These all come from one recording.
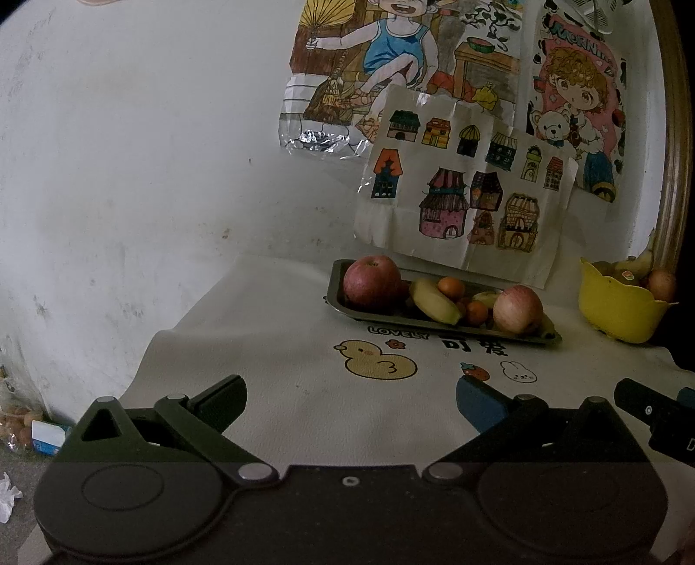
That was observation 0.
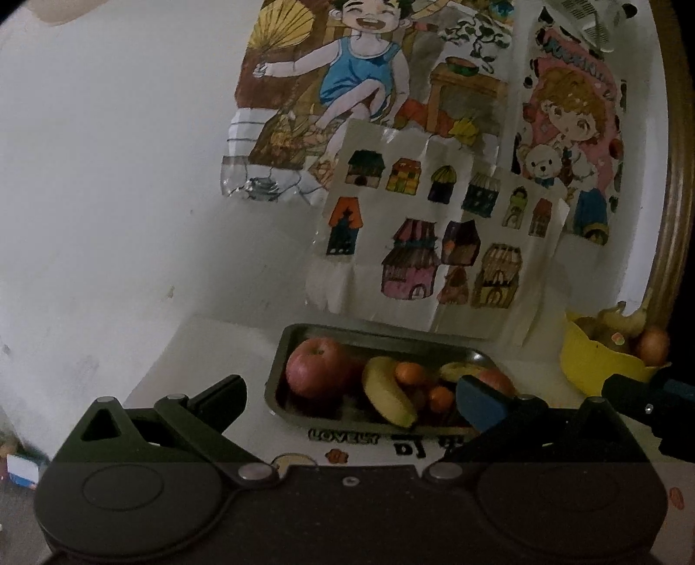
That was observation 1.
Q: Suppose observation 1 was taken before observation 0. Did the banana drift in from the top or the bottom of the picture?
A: The bottom.
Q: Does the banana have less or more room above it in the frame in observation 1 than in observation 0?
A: More.
